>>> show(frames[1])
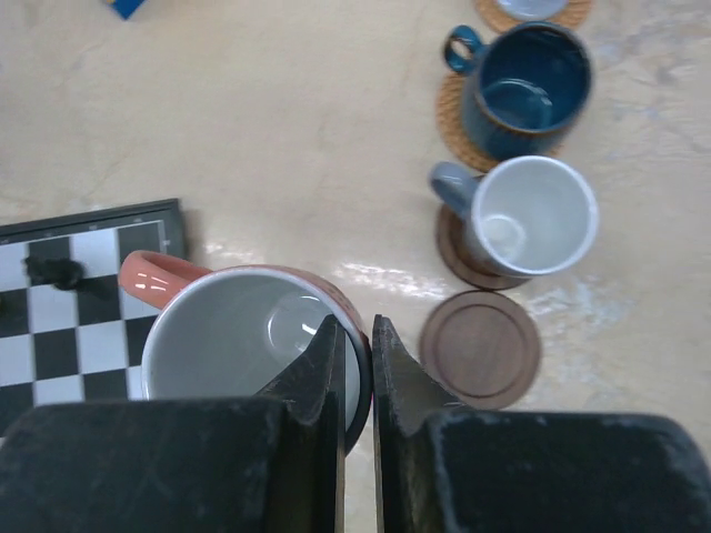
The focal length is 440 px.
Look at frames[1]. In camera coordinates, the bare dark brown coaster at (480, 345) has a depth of 33cm.
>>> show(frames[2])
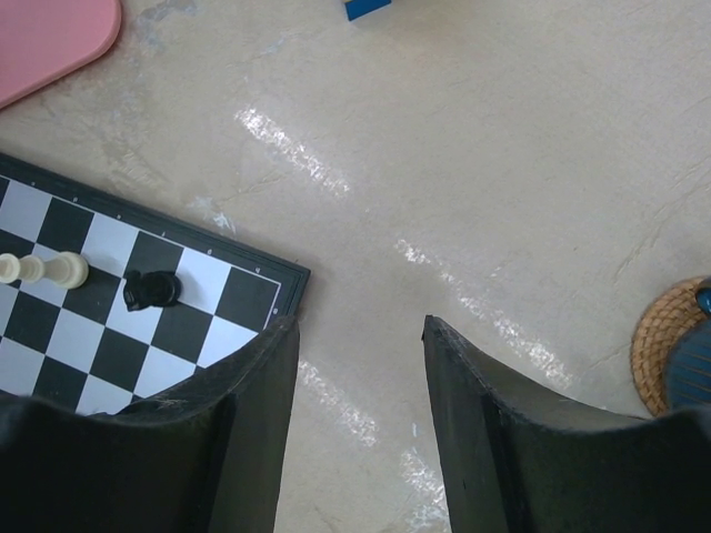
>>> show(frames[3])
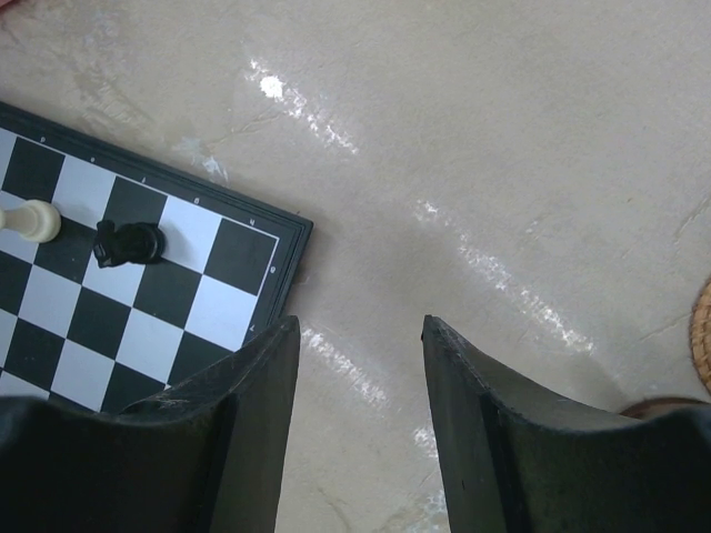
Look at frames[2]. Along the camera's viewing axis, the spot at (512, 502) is 7cm out.
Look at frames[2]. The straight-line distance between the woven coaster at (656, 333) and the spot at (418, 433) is 16cm.
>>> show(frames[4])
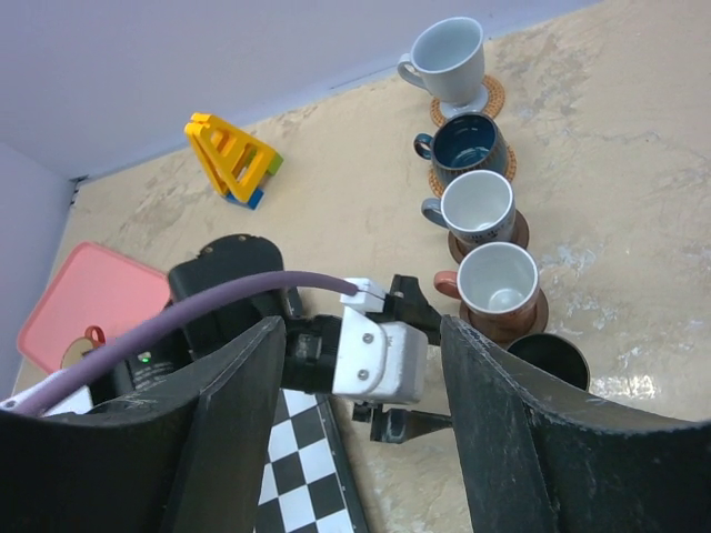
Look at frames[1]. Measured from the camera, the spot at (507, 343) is 33cm away.
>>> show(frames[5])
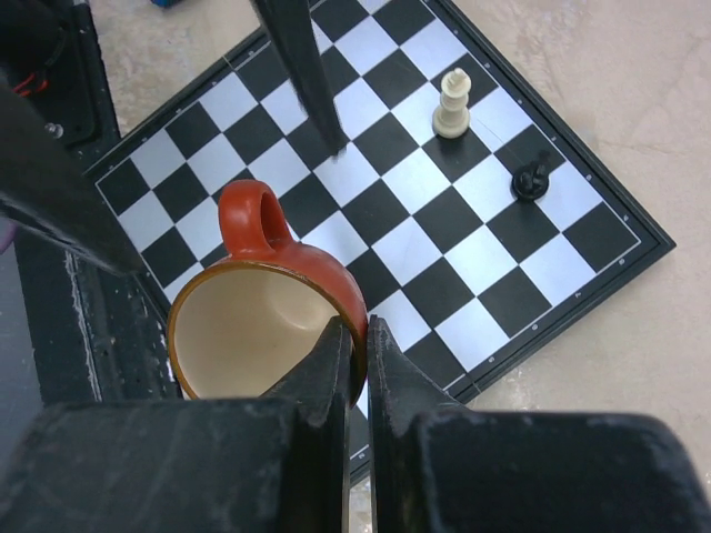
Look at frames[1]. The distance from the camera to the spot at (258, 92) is 36cm.
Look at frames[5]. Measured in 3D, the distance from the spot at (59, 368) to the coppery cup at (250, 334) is 28cm.
